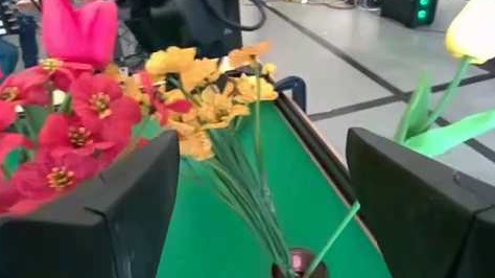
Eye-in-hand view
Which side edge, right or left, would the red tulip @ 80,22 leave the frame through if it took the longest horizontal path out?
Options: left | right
right

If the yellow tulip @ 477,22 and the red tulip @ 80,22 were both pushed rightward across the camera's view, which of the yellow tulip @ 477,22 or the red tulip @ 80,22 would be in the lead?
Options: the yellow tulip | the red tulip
the yellow tulip

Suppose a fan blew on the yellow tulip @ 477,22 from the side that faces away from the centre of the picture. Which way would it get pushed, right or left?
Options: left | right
left

